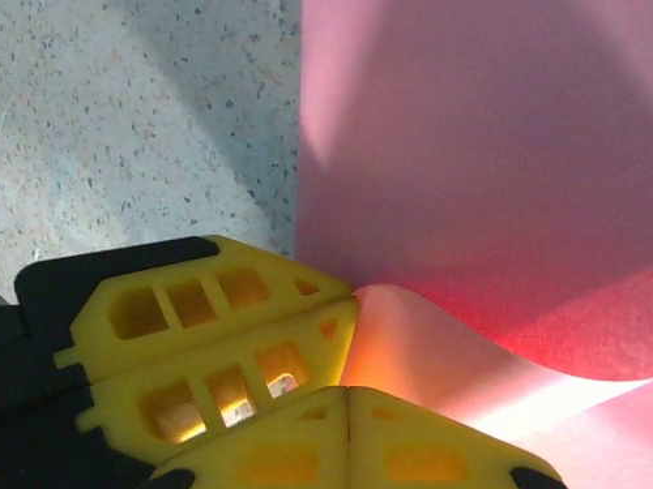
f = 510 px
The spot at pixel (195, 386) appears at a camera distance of 95 millimetres.
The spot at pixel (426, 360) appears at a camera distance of 117 millimetres.
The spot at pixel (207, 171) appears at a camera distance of 160 millimetres.
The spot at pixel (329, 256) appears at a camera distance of 134 millimetres.
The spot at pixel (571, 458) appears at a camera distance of 103 millimetres.
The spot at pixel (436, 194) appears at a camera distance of 111 millimetres.
